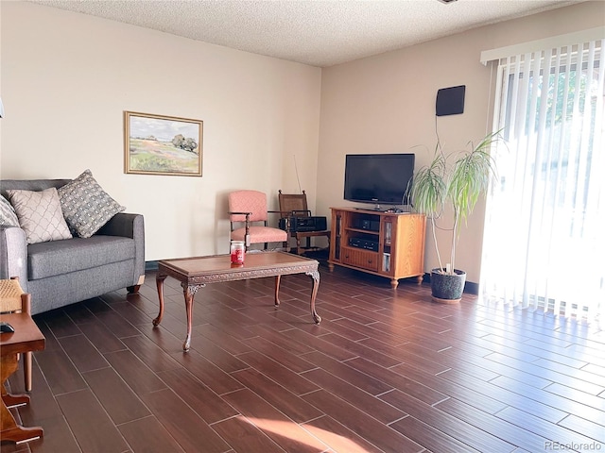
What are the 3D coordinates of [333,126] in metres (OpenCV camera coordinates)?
(0.42, -1.35, 6.10)

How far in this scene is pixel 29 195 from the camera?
11.8ft

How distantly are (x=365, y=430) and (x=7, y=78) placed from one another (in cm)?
423

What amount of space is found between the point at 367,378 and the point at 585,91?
2.93 meters

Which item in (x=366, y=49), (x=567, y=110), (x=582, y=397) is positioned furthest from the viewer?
(x=366, y=49)

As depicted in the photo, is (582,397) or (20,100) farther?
(20,100)

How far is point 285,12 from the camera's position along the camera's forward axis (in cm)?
415

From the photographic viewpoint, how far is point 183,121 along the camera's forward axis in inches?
200

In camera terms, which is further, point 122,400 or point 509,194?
point 509,194

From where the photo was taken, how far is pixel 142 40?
4.75 meters

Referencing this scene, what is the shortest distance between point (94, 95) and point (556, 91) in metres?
4.28

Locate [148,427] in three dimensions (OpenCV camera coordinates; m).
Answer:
(-0.65, 0.85, 1.90)

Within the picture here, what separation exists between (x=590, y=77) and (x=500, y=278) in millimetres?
1831

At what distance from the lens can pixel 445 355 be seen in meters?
2.82

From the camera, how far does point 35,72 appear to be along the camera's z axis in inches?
165

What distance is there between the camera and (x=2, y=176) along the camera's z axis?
4117 millimetres

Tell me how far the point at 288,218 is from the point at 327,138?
139cm

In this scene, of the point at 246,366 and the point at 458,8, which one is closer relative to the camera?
the point at 246,366

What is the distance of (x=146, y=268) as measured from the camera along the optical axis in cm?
497

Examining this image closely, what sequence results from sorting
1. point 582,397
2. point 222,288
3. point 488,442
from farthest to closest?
point 222,288
point 582,397
point 488,442

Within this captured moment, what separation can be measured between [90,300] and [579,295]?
4.04m

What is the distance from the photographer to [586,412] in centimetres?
215

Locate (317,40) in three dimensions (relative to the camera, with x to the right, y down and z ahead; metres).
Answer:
(0.16, -2.05, 4.96)
